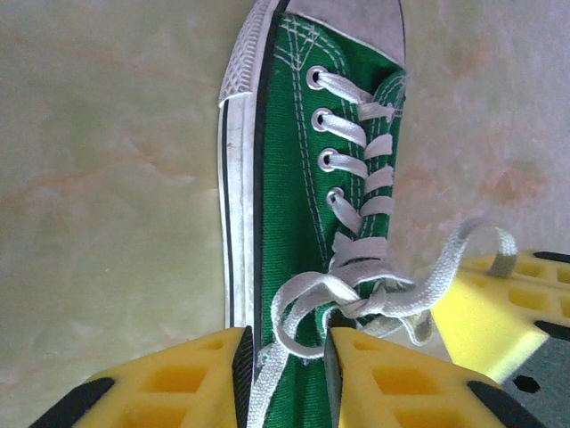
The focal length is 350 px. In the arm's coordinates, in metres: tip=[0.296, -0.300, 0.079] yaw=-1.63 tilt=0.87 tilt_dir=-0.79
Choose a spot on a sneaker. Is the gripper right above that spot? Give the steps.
Sneaker: at (312, 97)
Spot straight below the gripper: (195, 296)
Gap right in the picture: about 0.033 m
Gap up in the picture: about 0.082 m
Picture right, in the arm's axes = (cos(yaw), sin(yaw)) = (cos(-1.63), sin(-1.63)) = (-0.059, -0.998)
Picture up, in the arm's axes = (-sin(yaw), cos(yaw)) = (0.998, -0.059)
Move = gap right * picture right + gap up * picture up = 0.033 * (-0.059, -0.998) + 0.082 * (0.998, -0.059) = (0.080, -0.038) m
New position = tip + move = (0.296, -0.300) + (0.080, -0.038) = (0.376, -0.338) m
Distance to move = sqrt(0.080^2 + (-0.038)^2) = 0.089 m
Lined up (within 0.02 m)? 0.089 >= 0.02, so no
